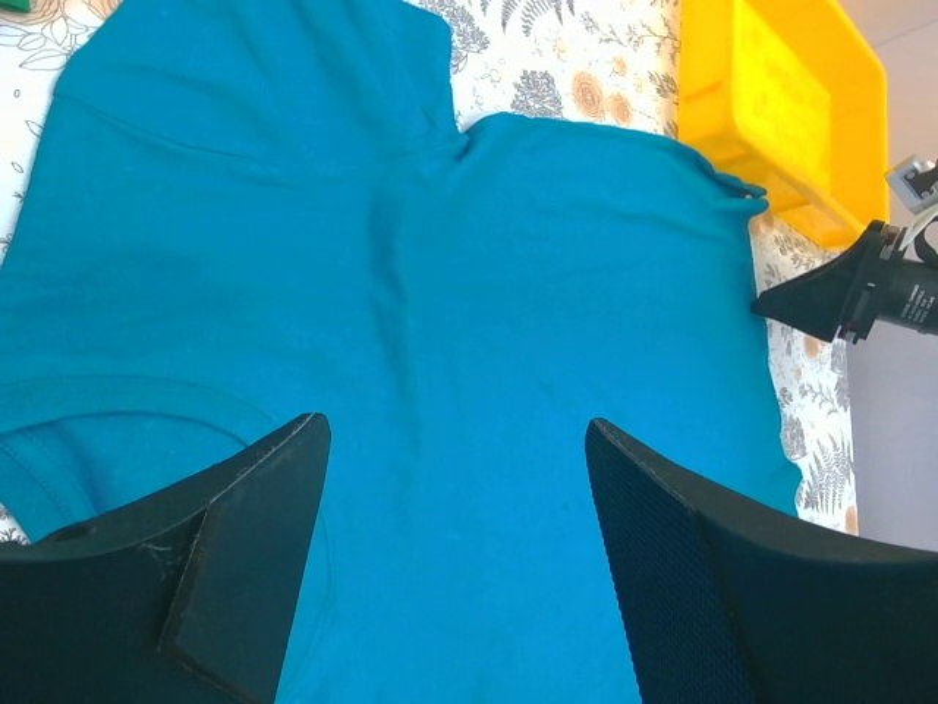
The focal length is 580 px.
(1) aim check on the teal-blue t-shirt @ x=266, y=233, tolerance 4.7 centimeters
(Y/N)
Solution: N.
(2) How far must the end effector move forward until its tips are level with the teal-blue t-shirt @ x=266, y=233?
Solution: 14.2 centimeters.
